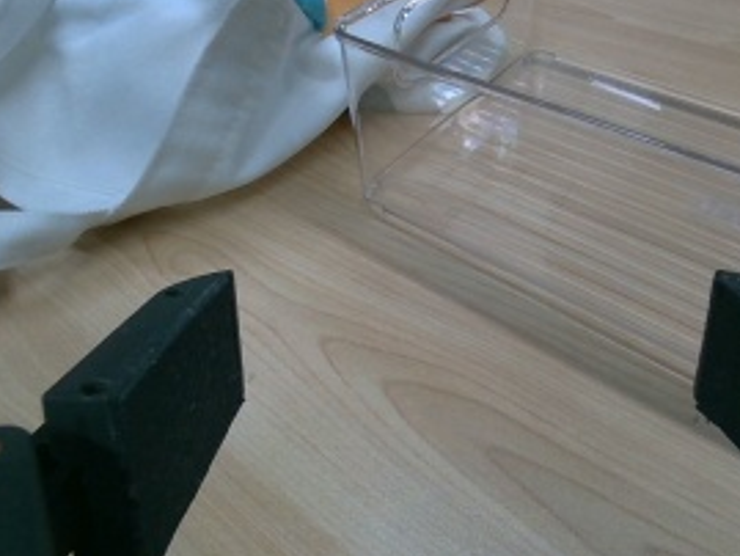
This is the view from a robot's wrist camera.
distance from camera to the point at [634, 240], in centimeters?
22.6 centimeters.
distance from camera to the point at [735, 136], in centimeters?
26.3 centimeters.
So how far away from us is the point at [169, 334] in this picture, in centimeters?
7.8 centimeters.
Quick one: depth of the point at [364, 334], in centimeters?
21.2 centimeters.
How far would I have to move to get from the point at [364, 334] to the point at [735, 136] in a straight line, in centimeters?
19.9 centimeters.
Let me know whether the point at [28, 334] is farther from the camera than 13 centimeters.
Yes.
